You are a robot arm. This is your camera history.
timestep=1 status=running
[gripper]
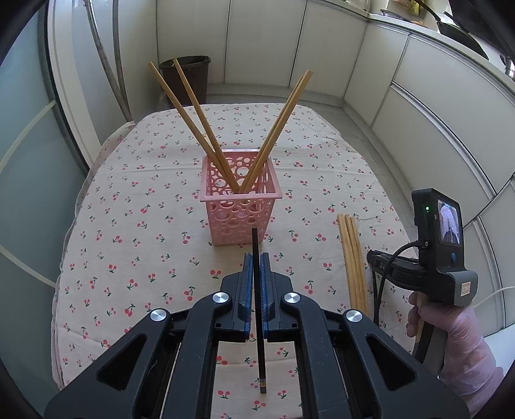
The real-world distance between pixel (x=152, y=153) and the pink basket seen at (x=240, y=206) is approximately 277 mm.
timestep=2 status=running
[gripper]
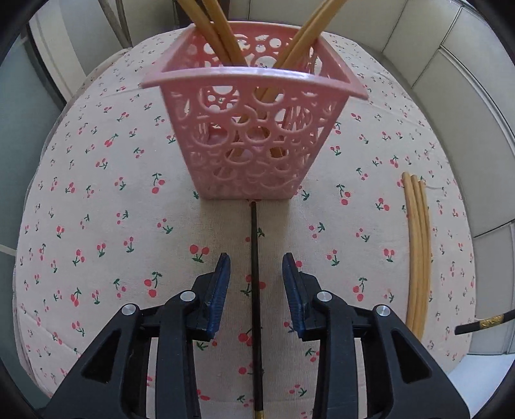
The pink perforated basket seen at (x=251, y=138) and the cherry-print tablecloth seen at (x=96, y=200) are 150 mm apart.
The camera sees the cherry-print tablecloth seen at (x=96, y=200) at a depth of 133 mm.
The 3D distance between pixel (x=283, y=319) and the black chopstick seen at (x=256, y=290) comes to 28 mm.
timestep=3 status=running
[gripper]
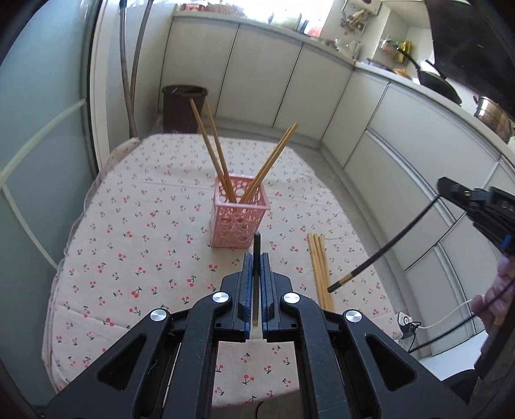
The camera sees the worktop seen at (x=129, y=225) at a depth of 301 mm.
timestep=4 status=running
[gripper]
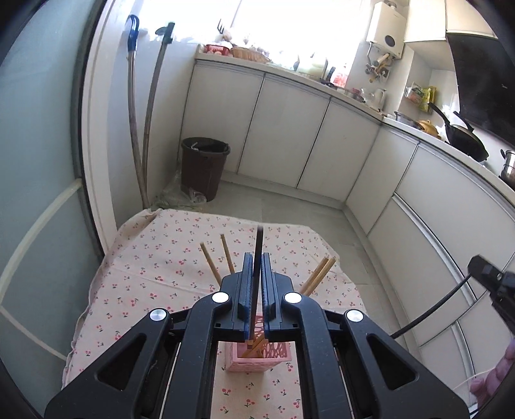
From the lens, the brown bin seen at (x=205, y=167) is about 918 mm away.
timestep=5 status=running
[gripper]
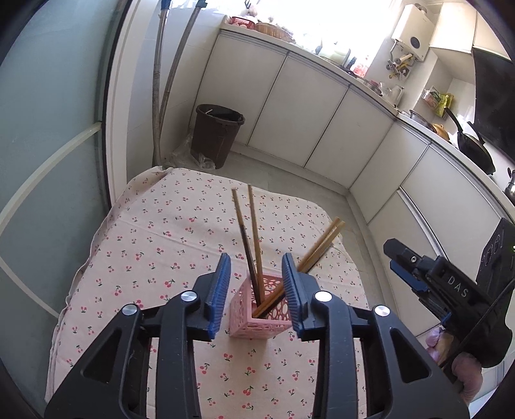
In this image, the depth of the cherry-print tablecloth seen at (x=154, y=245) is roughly 332 mm.
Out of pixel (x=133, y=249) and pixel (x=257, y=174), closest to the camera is pixel (x=133, y=249).
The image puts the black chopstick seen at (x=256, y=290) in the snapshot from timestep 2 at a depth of 124 mm.
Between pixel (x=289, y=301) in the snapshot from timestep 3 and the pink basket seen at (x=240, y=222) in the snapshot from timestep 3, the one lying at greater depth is the pink basket seen at (x=240, y=222) in the snapshot from timestep 3.
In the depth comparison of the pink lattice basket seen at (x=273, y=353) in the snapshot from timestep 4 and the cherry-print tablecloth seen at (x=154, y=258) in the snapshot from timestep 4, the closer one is the pink lattice basket.
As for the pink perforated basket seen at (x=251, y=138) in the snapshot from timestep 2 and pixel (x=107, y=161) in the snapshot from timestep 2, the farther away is pixel (x=107, y=161) in the snapshot from timestep 2.
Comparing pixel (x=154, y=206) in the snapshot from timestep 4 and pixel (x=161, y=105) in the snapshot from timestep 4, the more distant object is pixel (x=154, y=206) in the snapshot from timestep 4.
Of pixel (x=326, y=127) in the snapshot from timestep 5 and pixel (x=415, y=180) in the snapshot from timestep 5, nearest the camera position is pixel (x=415, y=180) in the snapshot from timestep 5.
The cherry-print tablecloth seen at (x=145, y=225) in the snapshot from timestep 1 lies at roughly 262 mm from the camera.
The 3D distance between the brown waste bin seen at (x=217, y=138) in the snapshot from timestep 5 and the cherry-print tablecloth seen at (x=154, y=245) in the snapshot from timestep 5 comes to 703 mm.
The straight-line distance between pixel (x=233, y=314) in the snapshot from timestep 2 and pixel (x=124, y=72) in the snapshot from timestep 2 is 355 mm.
